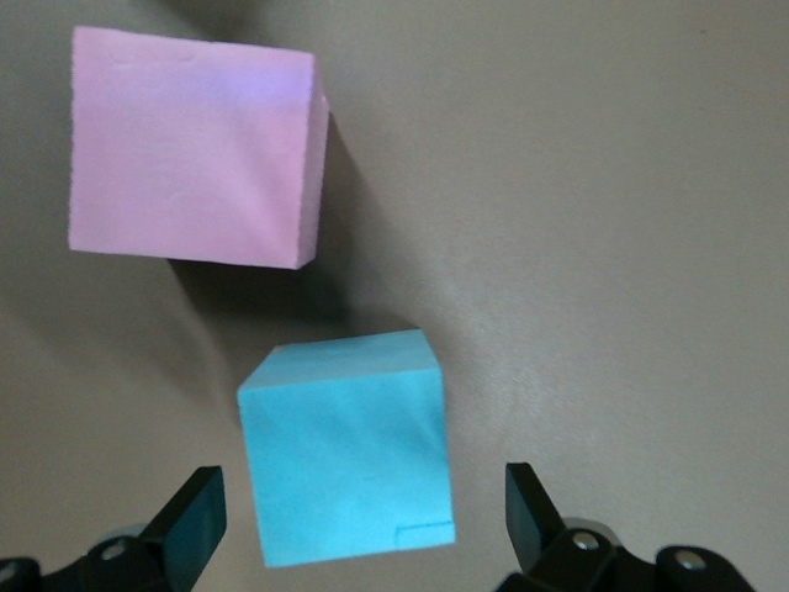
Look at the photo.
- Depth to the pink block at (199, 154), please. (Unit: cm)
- It's 12.8 cm away.
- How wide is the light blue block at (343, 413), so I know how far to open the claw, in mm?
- Looks like 60 mm.
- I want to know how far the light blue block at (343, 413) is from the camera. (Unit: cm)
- It's about 14.5 cm away.
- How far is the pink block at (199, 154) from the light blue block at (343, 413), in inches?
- roughly 3.3 in
